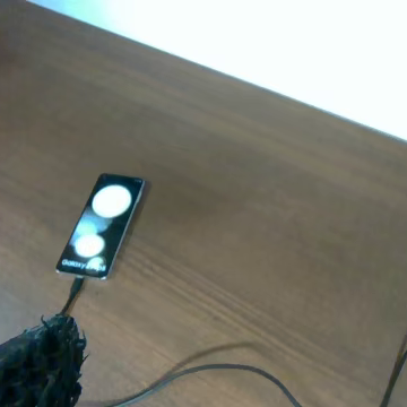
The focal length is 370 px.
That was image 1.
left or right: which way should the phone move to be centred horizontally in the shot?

Right.

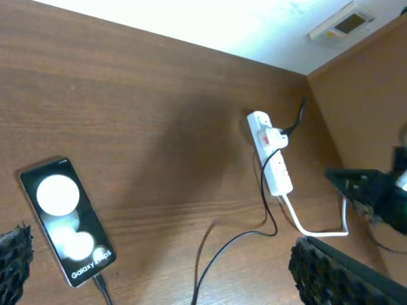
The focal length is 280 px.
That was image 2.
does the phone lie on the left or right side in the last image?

Left.

